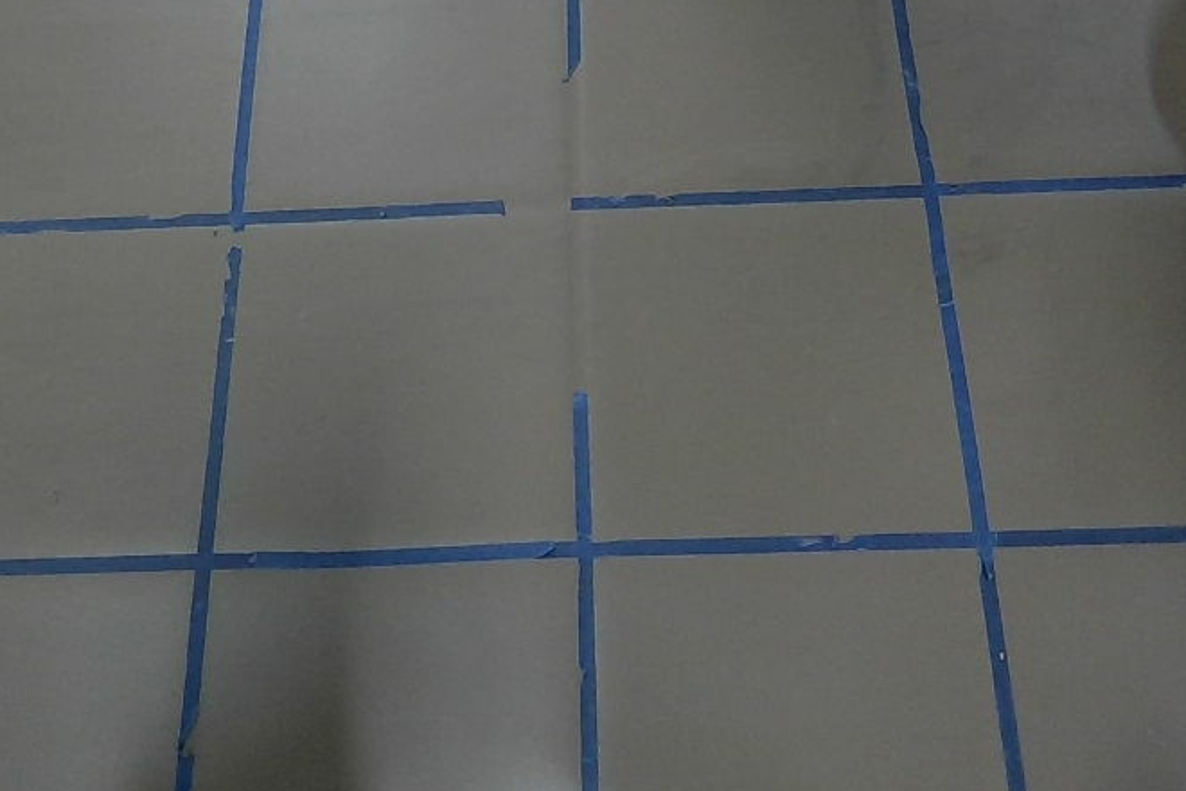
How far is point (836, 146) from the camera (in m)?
0.895
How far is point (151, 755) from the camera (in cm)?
74.8
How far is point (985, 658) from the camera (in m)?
0.747
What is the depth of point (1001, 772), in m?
0.720
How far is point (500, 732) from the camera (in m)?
0.742
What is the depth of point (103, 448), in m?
0.830
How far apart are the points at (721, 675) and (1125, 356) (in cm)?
33.6
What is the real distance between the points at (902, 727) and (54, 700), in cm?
51.1
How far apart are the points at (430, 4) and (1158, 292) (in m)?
0.553
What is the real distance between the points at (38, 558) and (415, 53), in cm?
43.3
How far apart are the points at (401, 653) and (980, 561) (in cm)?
35.9
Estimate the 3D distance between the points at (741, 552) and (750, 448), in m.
0.066
